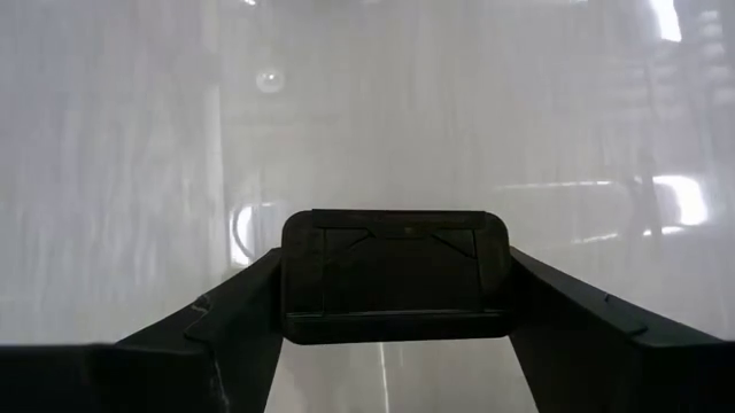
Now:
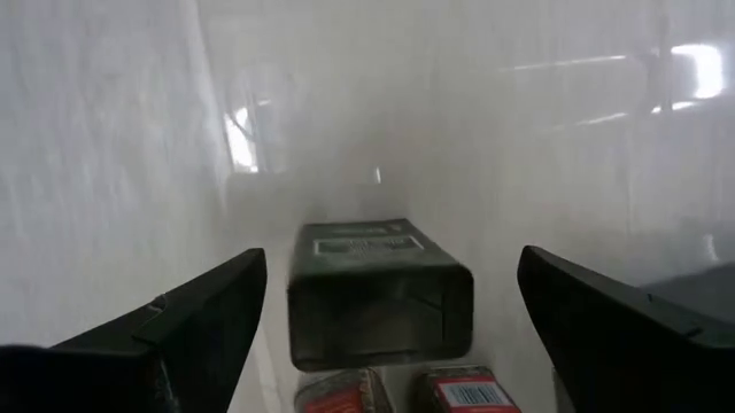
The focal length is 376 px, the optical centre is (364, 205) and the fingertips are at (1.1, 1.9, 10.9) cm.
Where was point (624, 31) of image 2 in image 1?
[610, 159]
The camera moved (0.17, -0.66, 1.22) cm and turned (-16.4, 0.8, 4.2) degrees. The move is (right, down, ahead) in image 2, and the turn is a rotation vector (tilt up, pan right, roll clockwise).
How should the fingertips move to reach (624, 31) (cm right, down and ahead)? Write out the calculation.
In image 1: (610, 159)
Lens distortion: small, but the parallax is too slight for a reliable depth
Depth by eye ≈ 20.0 cm
Right of the camera ≈ 14.1 cm
Down from the camera ≈ -9.4 cm
Offset = (right, down, depth) − fingertips = (14.1, -9.4, 20.0) − (1.1, 1.9, 10.9) = (13.0, -11.3, 9.1) cm
Between the fingers? no
